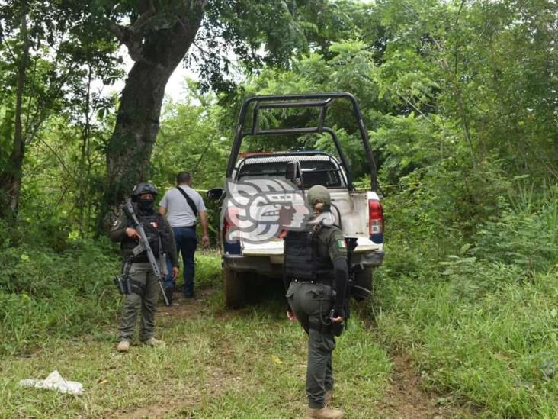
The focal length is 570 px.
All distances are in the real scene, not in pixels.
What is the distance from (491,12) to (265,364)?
234 inches

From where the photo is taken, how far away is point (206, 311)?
6.36 m

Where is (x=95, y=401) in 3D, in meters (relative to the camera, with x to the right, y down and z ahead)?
(-1.21, 1.26, 3.73)

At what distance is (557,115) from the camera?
7336 millimetres

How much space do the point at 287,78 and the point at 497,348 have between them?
528 inches

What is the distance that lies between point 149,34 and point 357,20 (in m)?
5.35

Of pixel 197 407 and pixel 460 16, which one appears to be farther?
pixel 460 16

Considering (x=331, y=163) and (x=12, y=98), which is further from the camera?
(x=12, y=98)

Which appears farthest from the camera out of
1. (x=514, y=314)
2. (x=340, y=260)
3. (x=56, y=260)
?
(x=56, y=260)

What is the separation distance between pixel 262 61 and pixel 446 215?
13.3 feet

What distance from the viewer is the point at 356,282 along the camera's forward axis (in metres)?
5.81

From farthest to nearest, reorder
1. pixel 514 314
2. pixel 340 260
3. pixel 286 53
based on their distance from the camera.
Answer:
pixel 286 53
pixel 514 314
pixel 340 260

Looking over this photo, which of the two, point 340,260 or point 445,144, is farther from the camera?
point 445,144

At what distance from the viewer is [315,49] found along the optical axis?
18609mm

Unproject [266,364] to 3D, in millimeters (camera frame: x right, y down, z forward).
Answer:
(-101, 1237, 4520)

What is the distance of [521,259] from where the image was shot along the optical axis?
224 inches

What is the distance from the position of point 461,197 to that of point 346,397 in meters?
4.57

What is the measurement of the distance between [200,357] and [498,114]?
546cm

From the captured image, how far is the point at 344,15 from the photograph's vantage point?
9.28 metres

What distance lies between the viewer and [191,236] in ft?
23.2

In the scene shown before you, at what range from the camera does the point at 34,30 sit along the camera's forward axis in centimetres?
823

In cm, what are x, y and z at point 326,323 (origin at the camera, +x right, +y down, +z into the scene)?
(30, 72, 358)

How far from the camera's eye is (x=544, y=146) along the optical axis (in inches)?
303
